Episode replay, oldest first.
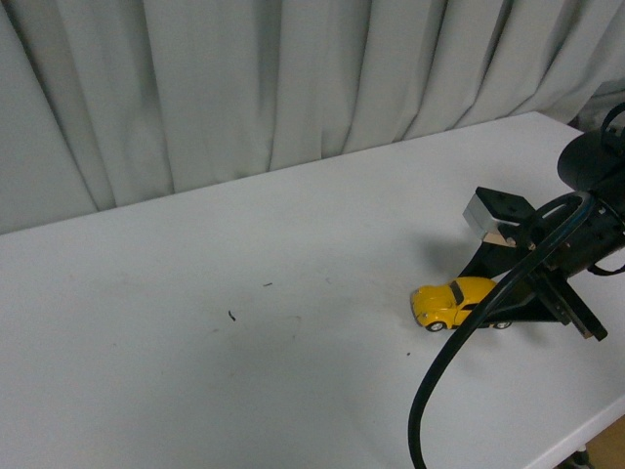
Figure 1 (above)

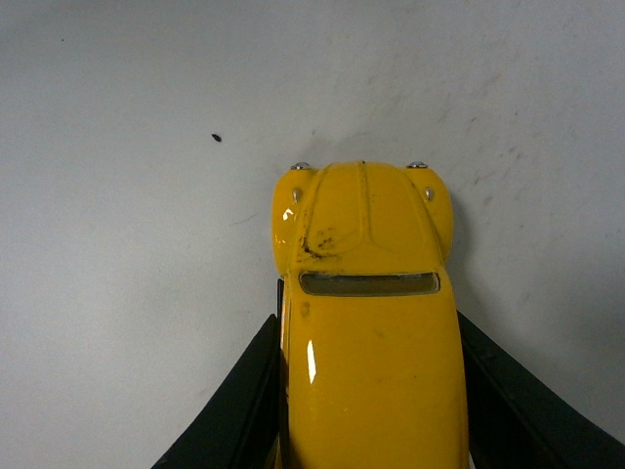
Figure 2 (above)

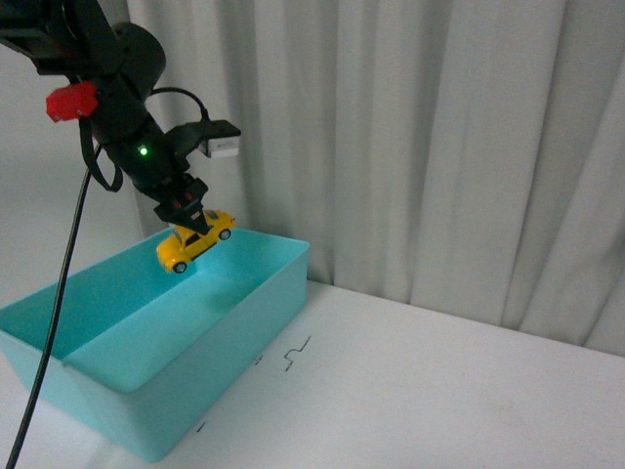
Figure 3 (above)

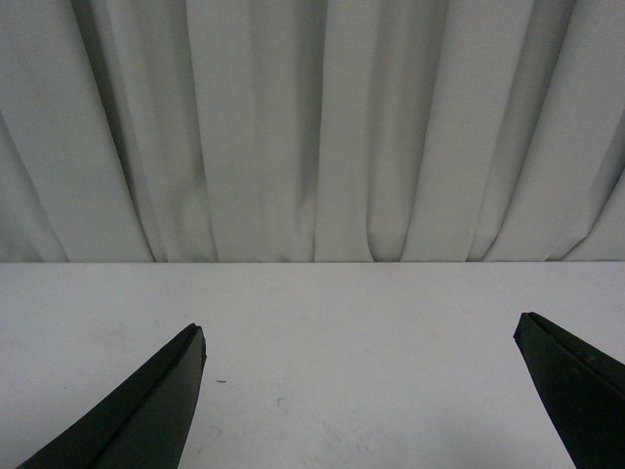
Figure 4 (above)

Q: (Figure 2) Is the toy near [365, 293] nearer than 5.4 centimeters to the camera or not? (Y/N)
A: N.
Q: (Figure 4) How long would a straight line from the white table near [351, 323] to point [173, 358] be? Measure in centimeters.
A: About 40.7 centimeters.
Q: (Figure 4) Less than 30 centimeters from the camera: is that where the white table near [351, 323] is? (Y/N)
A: N.
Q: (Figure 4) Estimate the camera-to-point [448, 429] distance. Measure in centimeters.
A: About 35.4 centimeters.
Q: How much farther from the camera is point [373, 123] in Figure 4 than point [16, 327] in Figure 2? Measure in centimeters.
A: 33.3 centimeters.
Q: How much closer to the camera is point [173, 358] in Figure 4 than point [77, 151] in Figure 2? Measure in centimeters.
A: 4.4 centimeters.
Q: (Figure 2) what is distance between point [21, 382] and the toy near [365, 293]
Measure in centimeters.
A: About 10.5 centimeters.
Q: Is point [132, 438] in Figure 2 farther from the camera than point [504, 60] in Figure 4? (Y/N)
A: N.
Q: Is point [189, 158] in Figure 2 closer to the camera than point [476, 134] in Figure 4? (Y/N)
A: Y.
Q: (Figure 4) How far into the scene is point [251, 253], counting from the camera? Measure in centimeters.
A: About 57.6 centimeters.
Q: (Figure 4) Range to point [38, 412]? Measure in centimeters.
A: About 37.3 centimeters.
